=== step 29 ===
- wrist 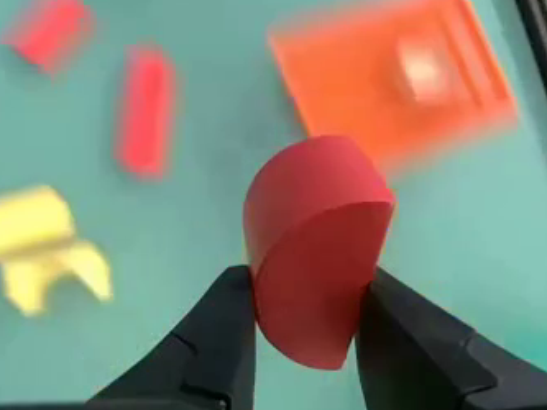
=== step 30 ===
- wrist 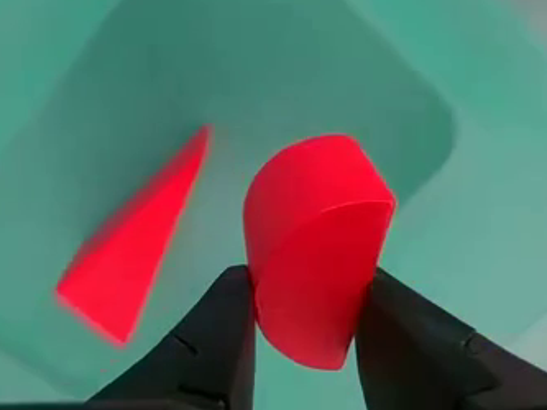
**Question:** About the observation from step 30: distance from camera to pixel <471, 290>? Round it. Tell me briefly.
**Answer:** 19 cm from the camera.

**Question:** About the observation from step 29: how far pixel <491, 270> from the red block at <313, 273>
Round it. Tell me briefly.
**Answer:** About 39 cm.

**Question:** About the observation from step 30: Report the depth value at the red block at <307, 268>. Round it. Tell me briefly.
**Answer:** Around 9 cm.

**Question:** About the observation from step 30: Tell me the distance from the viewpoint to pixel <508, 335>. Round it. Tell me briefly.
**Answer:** Looks like 20 cm.

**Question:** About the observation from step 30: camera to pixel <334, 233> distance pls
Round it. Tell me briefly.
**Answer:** Depth: 9 cm.

